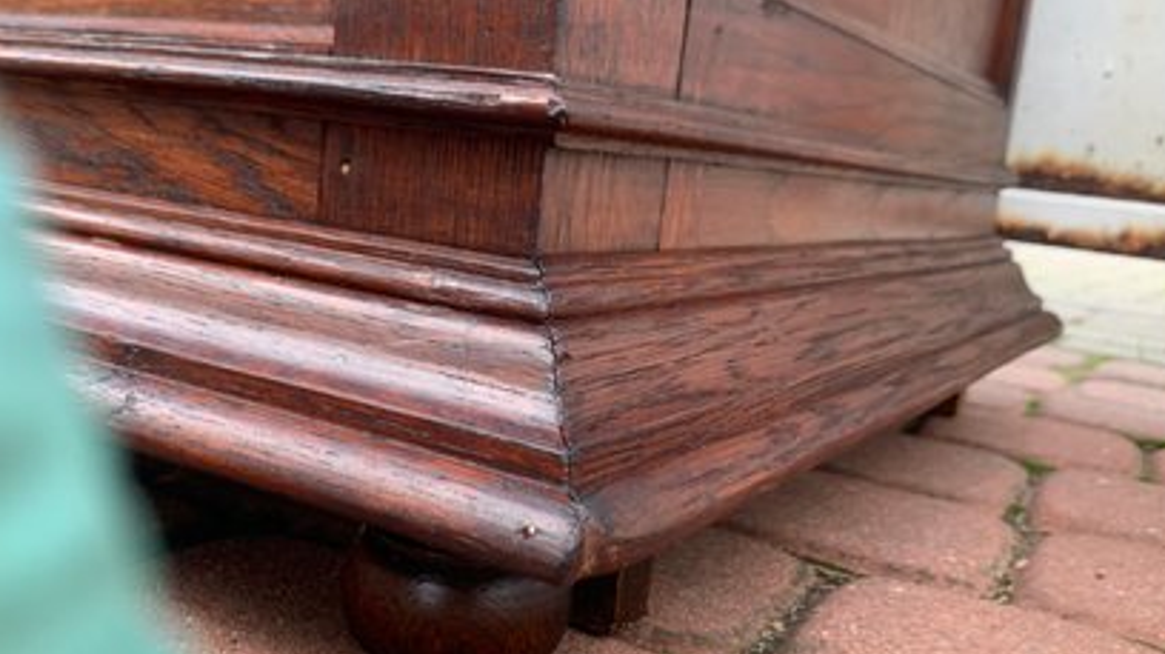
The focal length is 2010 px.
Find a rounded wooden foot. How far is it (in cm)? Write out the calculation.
Pixel: (446, 612)
Endpoints: (344, 586), (558, 638)
Apparent size = √((558 - 344)² + (638 - 586)²) = 220 px
Physical size ≈ 6.9 cm
Distance = focal length × physical size / apparent size = 2010 × 6.9 / 220 = 63.0 cm
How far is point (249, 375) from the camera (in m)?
0.642
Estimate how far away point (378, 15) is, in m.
0.652
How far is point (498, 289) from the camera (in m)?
0.618
